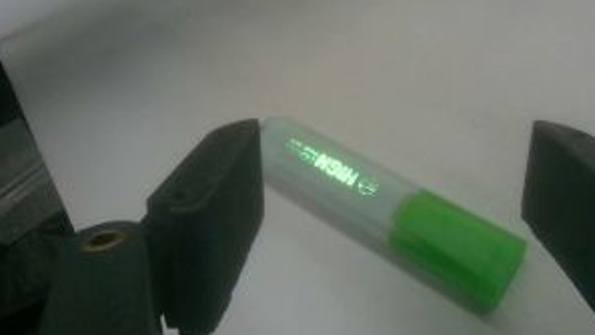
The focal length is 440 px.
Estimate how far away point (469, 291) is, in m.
0.135
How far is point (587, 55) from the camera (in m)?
0.198
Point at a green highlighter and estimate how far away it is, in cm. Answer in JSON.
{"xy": [465, 249], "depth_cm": 13.7}
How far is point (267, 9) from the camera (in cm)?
28.5
